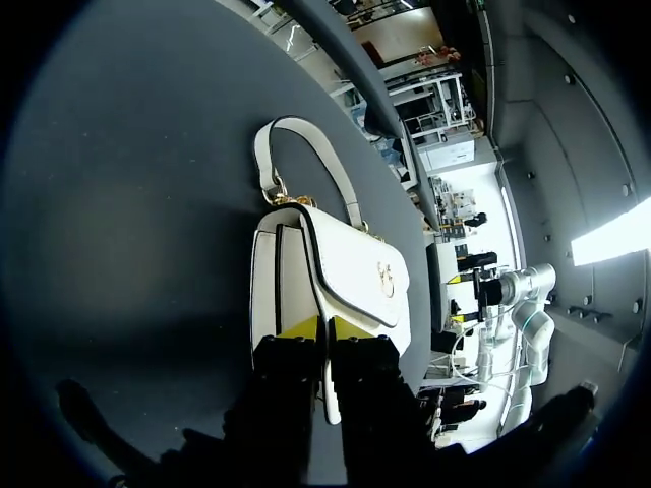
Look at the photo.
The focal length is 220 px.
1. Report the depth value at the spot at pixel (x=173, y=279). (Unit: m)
0.09 m
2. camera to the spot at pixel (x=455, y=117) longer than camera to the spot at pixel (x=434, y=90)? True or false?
true
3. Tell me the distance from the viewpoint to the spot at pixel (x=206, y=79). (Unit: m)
0.12 m
